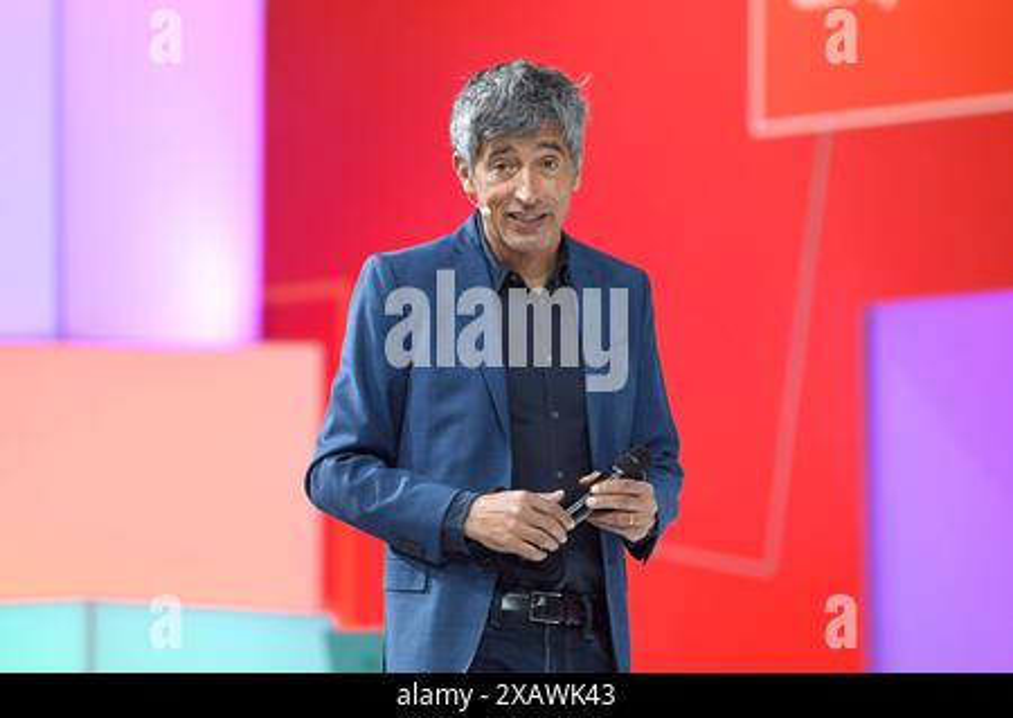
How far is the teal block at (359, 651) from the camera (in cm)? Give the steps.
Edge pixels: (328, 651), (382, 651)
True size ≈ 12.0 cm
Apparent size = 382 - 328 = 54 px
Focal length ≈ 3400 px
Distance = focal length × true size / apparent size = 3400 × 12.0 / 54 = 755.6 cm
